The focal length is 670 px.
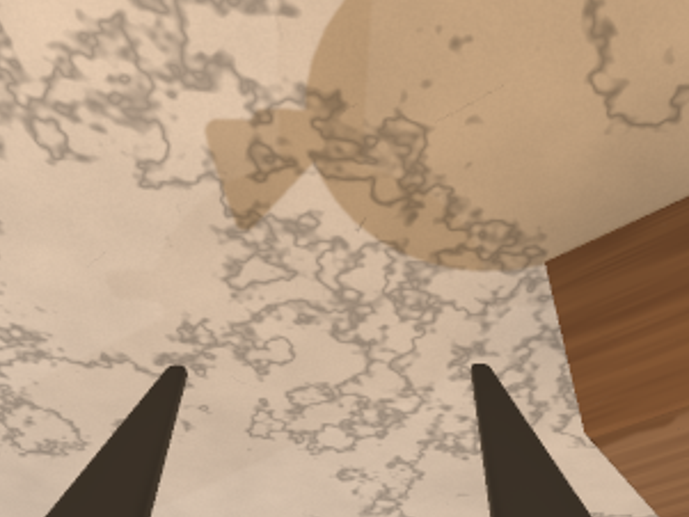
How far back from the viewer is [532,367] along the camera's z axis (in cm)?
18.7

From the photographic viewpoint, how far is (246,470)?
0.233 m

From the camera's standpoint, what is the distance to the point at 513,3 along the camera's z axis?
0.119m

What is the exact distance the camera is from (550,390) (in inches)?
7.62

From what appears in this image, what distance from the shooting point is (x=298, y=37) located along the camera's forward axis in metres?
0.127

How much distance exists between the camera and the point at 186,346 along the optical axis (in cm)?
19.1

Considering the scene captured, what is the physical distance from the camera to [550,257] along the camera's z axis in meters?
0.159
